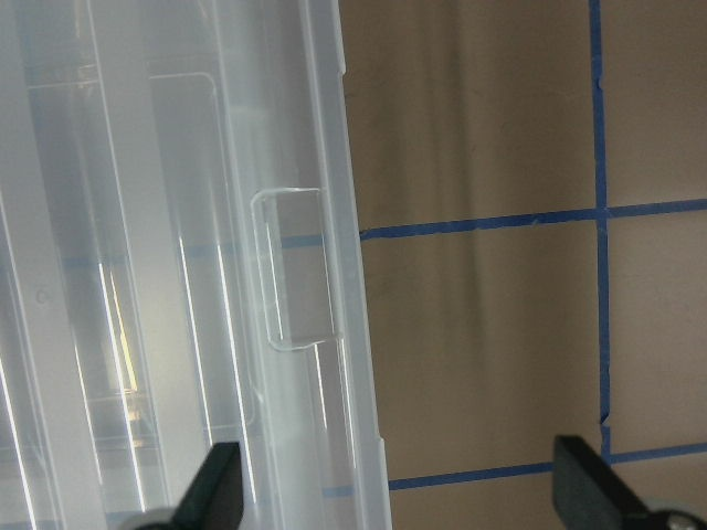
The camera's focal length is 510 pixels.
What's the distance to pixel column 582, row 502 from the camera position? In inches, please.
Maybe 5.0in.
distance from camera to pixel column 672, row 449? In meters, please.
The depth is 0.502m.
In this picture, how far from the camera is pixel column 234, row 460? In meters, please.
It's about 0.139m away.
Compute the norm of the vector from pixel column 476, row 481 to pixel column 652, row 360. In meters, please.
About 0.203m.
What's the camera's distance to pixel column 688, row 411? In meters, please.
That's 0.496m.
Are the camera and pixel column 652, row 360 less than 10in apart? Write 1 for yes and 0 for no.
0
